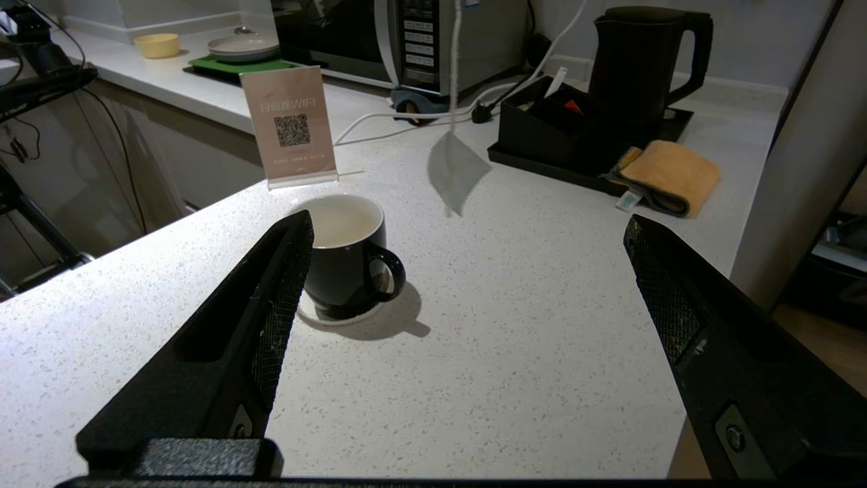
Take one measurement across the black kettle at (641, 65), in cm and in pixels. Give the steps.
Physical size ≈ 18.5 cm
Endpoints: (595, 62), (705, 71)
Size in pixels = √((705 − 595)² + (71 − 62)²) = 110 px
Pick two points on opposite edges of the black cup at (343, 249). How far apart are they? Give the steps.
Physical size ≈ 11.8 cm
Endpoints: (324, 196), (366, 311)
Size in pixels = √((366 − 324)² + (311 − 196)²) = 122 px
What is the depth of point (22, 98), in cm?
104.1
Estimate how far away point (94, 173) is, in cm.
143.0
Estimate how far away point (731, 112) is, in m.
0.827
